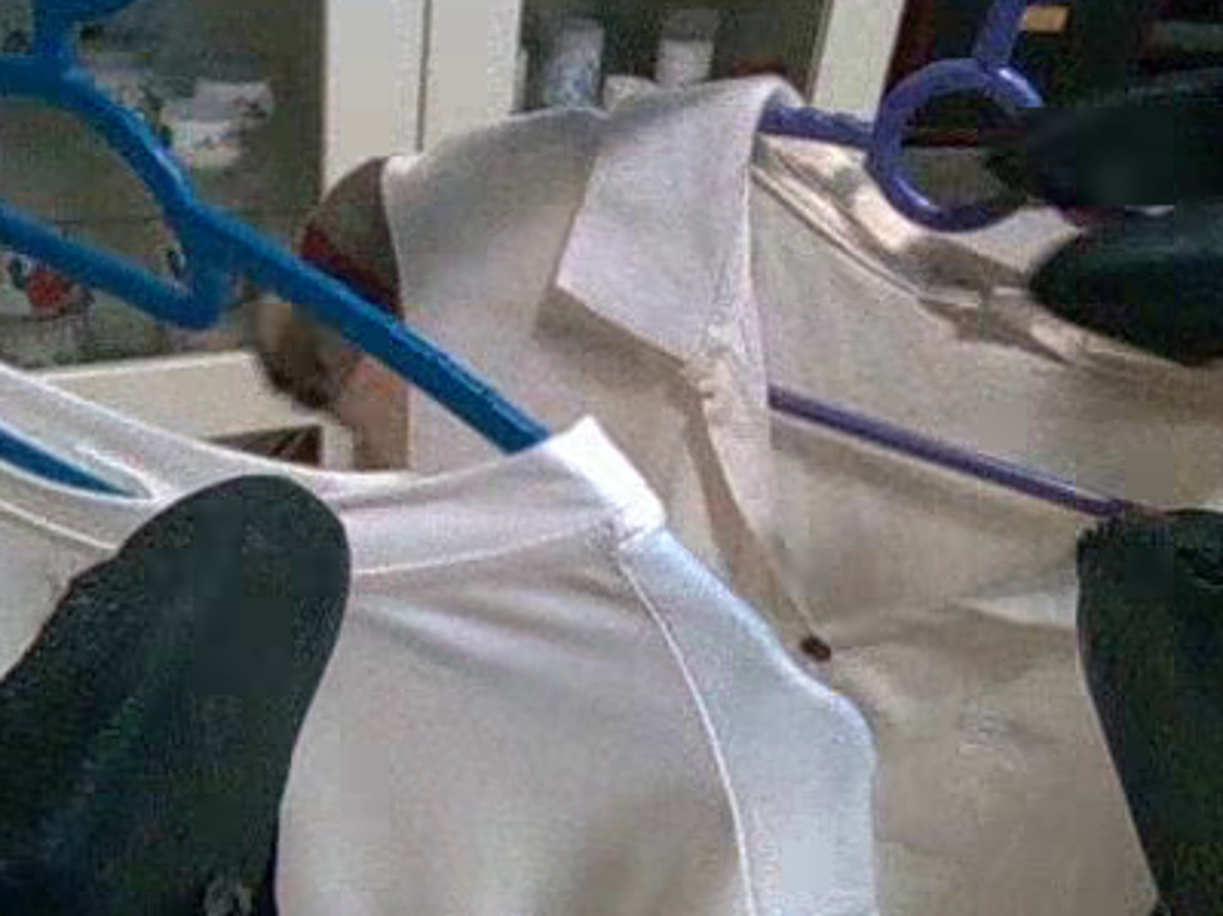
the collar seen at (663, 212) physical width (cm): 5
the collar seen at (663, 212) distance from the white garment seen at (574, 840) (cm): 17
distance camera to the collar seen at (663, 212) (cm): 34
